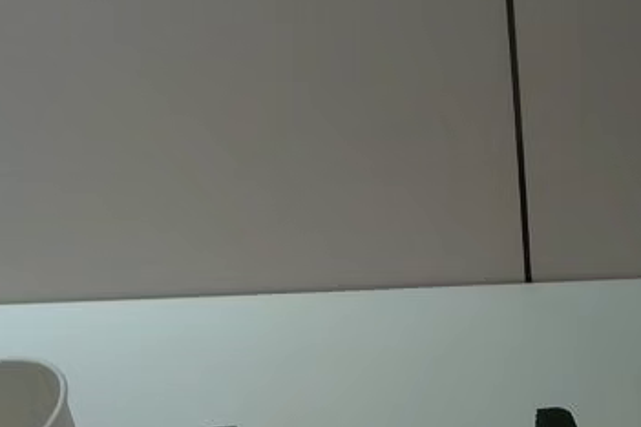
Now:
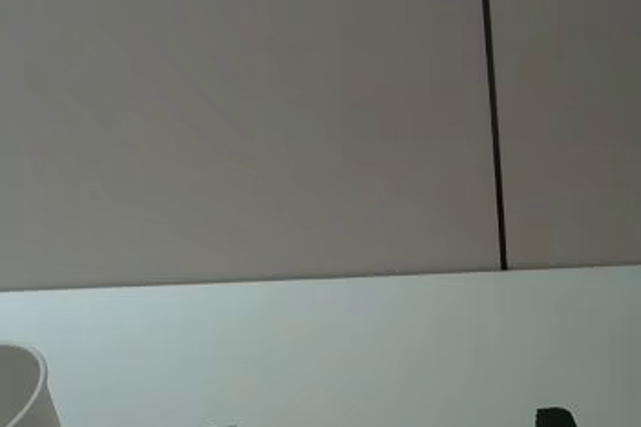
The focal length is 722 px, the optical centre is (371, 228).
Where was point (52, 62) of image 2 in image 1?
[69, 73]
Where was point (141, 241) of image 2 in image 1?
[158, 253]
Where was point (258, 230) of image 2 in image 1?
[276, 242]
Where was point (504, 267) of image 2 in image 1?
[529, 279]
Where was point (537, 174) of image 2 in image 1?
[561, 183]
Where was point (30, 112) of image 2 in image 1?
[47, 123]
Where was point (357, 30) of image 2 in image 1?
[377, 38]
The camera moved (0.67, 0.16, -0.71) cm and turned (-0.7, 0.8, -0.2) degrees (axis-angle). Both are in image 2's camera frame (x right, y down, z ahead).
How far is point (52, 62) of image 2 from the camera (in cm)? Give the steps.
In image 1: (69, 73)
Lens distortion: small
With the camera's turn undone = (69, 73) rotated by (0.7, -0.8, 0.2) degrees = (57, 62)
Parallax in x = 57 - 52 = 5 px, too small to triangulate
Depth by eye ≈ 49.1 cm
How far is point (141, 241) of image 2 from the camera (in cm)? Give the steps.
In image 1: (158, 253)
Lens distortion: small
With the camera's turn undone = (158, 253) rotated by (0.7, -0.8, 0.2) degrees = (147, 243)
Parallax in x = 147 - 141 = 6 px, too small to triangulate
Depth by eye ≈ 56.5 cm
